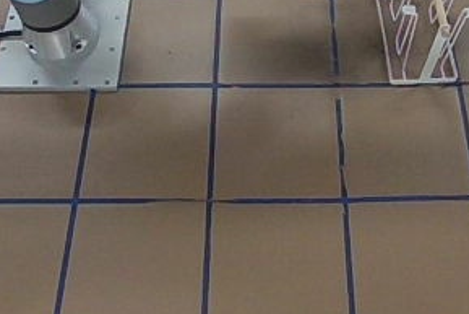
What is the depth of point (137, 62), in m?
1.22
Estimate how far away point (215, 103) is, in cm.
116.0
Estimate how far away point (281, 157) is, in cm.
110.8
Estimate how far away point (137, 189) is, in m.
1.07
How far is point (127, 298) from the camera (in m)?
0.98
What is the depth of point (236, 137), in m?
1.12
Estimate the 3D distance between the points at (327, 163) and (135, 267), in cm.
38.0
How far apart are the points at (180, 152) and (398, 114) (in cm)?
41.8
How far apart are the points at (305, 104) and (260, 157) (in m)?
0.14
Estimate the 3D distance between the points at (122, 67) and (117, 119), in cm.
11.4
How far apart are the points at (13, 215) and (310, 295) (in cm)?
53.6
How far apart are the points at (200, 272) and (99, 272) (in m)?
0.17
